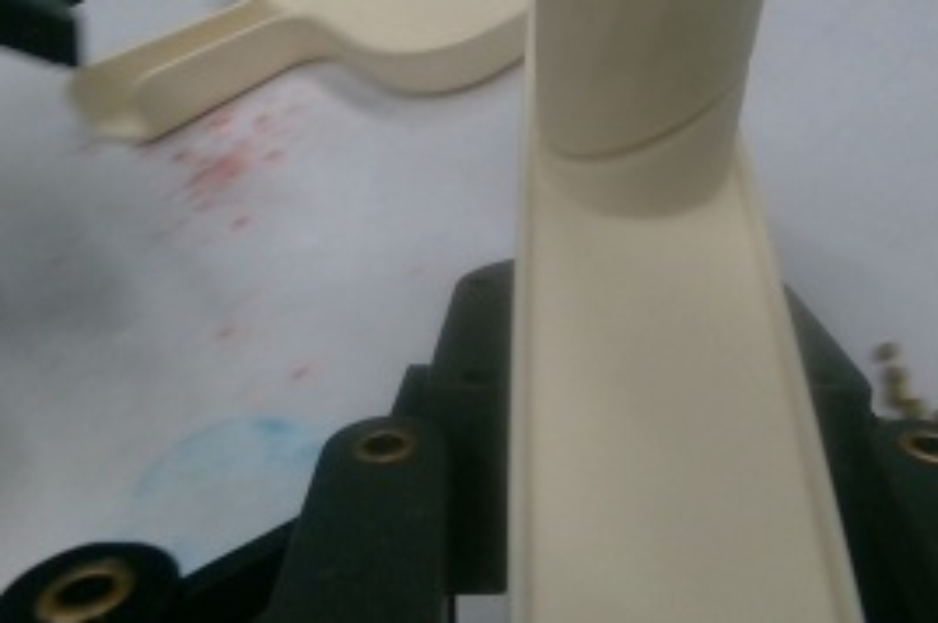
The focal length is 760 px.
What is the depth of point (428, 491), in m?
0.066
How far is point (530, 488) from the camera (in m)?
0.073
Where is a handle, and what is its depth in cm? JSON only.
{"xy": [155, 85], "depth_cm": 26.4}
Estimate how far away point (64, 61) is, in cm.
20.7
